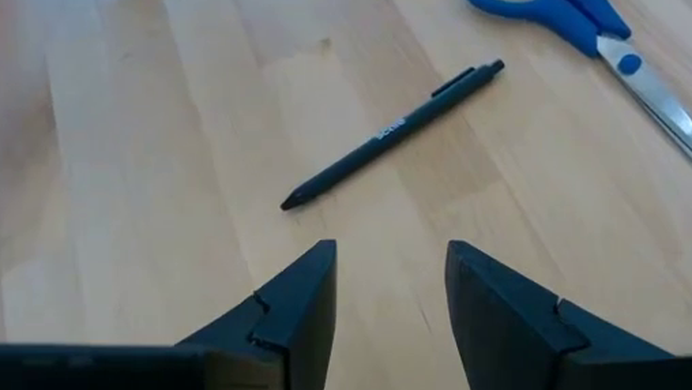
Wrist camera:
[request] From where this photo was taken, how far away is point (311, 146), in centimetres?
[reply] 25.4 centimetres
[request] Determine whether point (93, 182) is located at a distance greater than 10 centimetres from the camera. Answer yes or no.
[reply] Yes
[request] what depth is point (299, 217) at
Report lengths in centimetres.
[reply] 24.2 centimetres
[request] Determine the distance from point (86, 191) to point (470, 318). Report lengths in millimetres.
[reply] 262 millimetres
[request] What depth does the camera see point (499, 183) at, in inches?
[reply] 9.0 inches
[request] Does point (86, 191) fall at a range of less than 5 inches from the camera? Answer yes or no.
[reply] No
